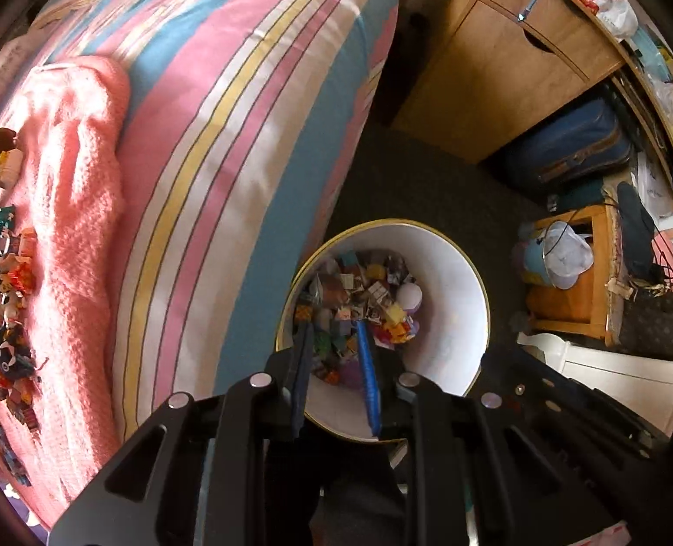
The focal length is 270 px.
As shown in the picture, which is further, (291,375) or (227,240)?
(227,240)

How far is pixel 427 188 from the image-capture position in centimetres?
79.4

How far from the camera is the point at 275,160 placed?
20.4 centimetres

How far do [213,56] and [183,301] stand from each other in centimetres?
23.7

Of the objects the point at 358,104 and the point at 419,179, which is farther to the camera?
the point at 419,179

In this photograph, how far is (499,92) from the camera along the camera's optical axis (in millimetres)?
467

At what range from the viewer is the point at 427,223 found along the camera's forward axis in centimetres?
78.6

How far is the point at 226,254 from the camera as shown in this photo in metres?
0.19

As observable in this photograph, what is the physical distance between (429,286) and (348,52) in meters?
0.34

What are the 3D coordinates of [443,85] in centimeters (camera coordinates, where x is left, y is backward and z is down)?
(-28.0, -53.3, -48.7)

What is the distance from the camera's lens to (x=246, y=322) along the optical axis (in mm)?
211

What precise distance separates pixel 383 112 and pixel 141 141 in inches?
32.51

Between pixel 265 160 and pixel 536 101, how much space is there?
0.70m

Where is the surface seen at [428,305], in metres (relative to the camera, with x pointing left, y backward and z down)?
(-0.141, -0.393, 0.051)

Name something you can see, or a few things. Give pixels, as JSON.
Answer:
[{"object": "pink blanket", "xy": [76, 201]}]

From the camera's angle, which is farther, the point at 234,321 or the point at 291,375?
the point at 234,321

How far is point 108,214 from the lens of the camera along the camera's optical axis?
0.14 meters

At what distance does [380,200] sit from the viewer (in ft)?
2.52
